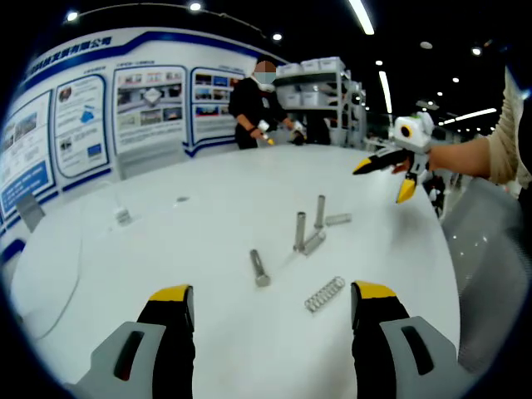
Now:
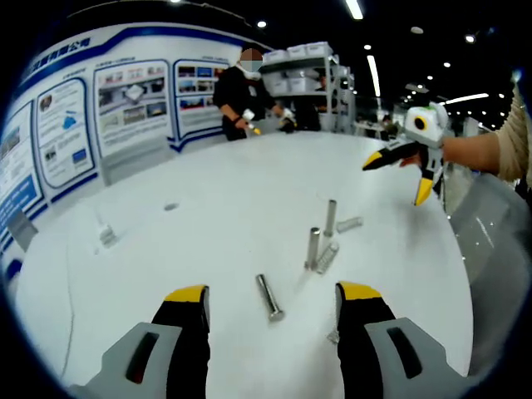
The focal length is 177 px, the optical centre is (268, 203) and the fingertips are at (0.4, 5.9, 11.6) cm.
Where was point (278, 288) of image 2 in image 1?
[267, 262]
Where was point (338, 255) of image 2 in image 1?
[325, 243]
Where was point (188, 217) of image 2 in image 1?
[196, 209]
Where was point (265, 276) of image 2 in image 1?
[256, 251]
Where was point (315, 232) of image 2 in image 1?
[301, 216]
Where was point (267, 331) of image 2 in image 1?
[254, 293]
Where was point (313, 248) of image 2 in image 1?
[300, 230]
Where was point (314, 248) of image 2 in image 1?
[301, 230]
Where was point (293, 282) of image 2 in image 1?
[281, 259]
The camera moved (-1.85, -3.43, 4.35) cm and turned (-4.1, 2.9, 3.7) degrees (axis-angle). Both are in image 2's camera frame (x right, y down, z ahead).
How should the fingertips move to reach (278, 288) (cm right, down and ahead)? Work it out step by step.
Same point in image 1: (267, 262)
Lens distortion: too large to triangulate
Depth ≈ 18.3 cm
Right of the camera ≈ 1.1 cm
Down from the camera ≈ 9.6 cm
Offset = (right, down, depth) - fingertips = (1.1, 9.6, 18.3) - (0.4, 5.9, 11.6) = (0.7, 3.7, 6.7) cm
If I closed now, would that point be between the fingertips? no
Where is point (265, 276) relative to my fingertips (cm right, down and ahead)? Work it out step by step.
Same point in image 1: (256, 251)
Lens distortion: too large to triangulate
Depth ≈ 19.9 cm
Right of the camera ≈ -0.4 cm
Down from the camera ≈ 8.8 cm
Offset = (right, down, depth) - fingertips = (-0.4, 8.8, 19.9) - (0.4, 5.9, 11.6) = (-0.8, 2.9, 8.3) cm
If I closed now, would that point be between the fingertips? no
